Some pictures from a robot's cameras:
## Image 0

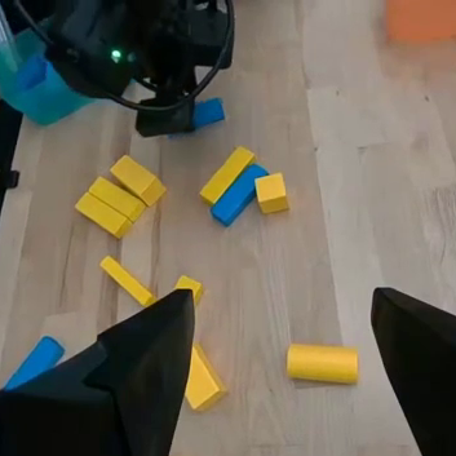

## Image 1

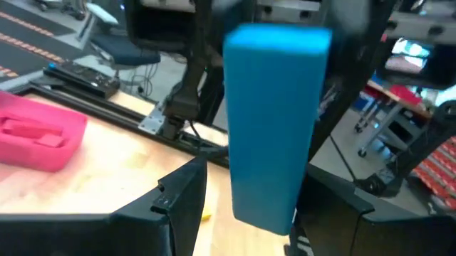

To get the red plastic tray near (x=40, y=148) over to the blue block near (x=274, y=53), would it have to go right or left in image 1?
Right.

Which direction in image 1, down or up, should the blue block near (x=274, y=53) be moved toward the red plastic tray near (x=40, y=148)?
Down.

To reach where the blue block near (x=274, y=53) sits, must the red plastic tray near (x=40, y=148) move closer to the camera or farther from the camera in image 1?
Closer.

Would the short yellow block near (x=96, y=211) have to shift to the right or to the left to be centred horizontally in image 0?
Right.

